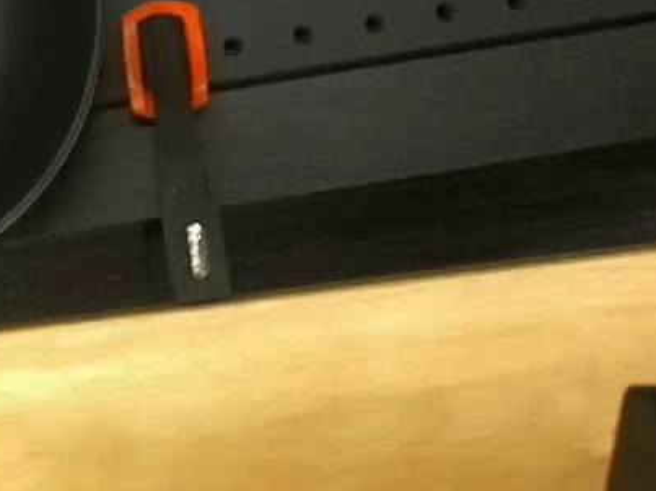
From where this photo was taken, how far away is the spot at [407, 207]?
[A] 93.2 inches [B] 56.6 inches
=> B
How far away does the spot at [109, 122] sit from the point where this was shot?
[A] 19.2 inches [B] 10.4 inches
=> A
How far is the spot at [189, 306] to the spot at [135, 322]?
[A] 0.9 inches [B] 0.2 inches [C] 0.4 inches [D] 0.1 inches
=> A
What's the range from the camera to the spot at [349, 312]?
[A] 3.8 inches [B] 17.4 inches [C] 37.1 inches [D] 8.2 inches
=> B
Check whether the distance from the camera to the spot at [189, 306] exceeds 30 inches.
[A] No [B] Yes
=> A
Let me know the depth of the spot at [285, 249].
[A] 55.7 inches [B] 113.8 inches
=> A
